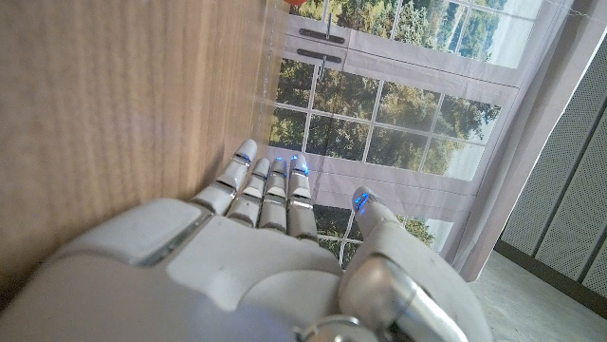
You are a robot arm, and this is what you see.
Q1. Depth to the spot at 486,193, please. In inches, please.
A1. 29

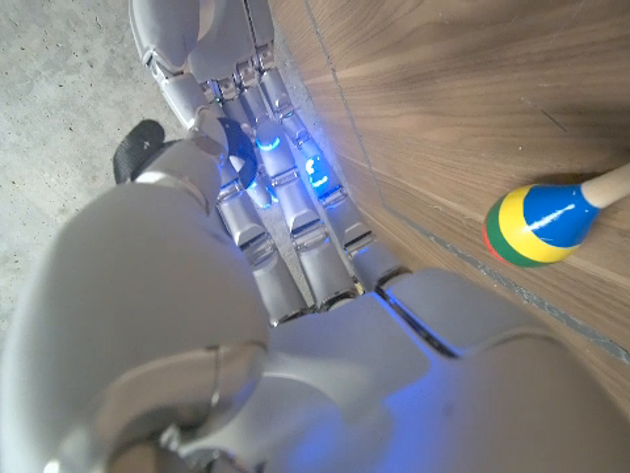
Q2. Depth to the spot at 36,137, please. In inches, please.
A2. 24

